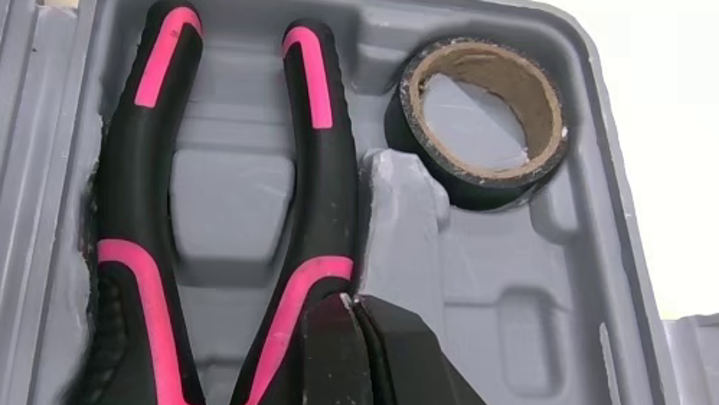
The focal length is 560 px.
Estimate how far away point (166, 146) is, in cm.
11.4
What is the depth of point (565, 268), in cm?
12.5
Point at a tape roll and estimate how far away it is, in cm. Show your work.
Pixel: (492, 67)
Opposite edges: (412, 59), (543, 179)
Size in pixels = √((543 − 412)² + (179 − 59)²) = 178 px
Real size ≈ 4.0 cm
Depth = focal length × real size / size in pixels = 560 × 4.0 / 178 = 12.6 cm
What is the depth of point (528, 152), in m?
0.132
